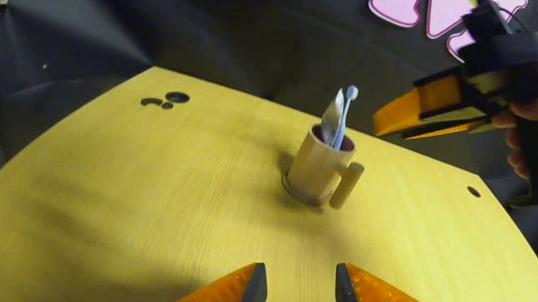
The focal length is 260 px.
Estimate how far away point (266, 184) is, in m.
0.403
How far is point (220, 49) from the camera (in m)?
0.537
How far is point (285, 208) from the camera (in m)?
0.373
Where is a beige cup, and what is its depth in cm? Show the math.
Position in the image: (320, 179)
Opposite edges: (297, 153), (354, 185)
Size in pixels = sqrt((354 - 297)**2 + (185 - 153)**2) = 65 px
Real size ~ 9.6 cm
Distance from the camera = focal length * real size / size in pixels = 260 * 9.6 / 65 = 38.4 cm
